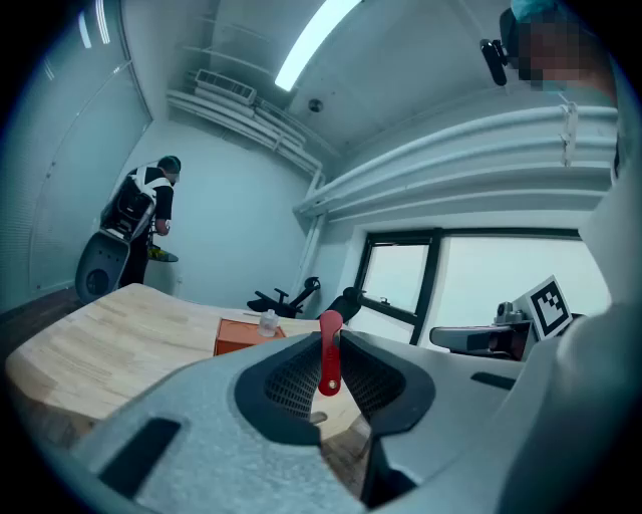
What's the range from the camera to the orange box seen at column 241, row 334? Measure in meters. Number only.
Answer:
0.43
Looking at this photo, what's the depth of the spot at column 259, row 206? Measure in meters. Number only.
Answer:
2.15
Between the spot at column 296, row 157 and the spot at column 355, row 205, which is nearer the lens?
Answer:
spot at column 355, row 205
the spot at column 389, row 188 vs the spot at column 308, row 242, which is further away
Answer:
spot at column 308, row 242
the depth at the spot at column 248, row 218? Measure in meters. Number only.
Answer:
2.08
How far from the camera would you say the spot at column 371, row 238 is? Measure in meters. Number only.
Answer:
1.94
